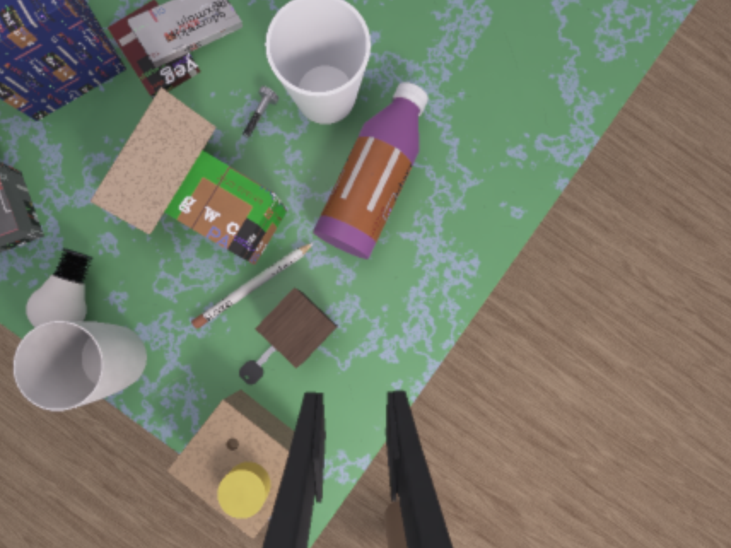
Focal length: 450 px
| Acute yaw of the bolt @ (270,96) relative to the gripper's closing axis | 60° |
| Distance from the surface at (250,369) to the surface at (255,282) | 8.2 cm |
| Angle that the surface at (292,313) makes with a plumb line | 90° |
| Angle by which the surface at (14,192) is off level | 89° |
